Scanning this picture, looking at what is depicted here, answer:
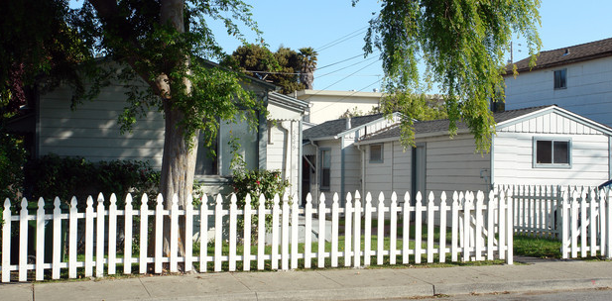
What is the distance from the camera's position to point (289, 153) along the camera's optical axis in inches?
540

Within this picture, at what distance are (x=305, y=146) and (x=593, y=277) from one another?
51.3 feet

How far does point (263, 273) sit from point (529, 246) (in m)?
6.25

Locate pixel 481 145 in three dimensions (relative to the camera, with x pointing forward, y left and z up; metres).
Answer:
(11.37, -3.27, 0.10)

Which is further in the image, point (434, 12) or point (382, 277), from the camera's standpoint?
point (434, 12)

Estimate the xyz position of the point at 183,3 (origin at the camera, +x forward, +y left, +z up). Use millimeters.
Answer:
(9632, 1936, 2319)

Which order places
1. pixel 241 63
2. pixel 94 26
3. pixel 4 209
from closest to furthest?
pixel 4 209, pixel 94 26, pixel 241 63

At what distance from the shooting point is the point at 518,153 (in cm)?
1607

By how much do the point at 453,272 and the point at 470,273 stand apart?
0.26 metres

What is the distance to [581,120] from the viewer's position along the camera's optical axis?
16.7 m

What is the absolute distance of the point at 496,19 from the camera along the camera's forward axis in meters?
11.2

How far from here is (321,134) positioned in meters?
23.8

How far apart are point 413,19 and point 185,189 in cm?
529

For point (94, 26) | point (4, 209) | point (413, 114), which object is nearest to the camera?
point (4, 209)

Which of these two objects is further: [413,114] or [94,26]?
[413,114]

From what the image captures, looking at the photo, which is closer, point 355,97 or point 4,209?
point 4,209

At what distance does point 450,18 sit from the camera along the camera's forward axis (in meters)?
10.8

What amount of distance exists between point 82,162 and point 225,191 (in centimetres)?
287

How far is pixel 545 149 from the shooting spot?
16.4 meters

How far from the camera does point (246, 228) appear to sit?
30.5ft

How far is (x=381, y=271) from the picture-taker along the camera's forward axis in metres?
9.57

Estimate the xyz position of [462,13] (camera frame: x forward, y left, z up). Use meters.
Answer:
(10.85, -2.79, 2.44)

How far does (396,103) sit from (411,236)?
178 inches
